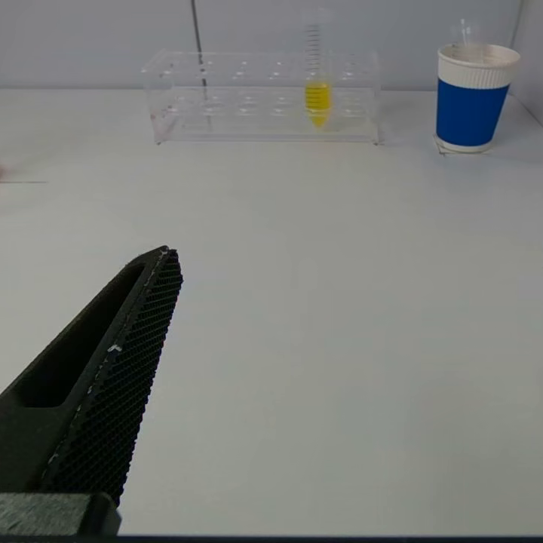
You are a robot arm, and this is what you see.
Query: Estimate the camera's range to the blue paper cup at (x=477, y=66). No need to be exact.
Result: Somewhere near 17 inches.
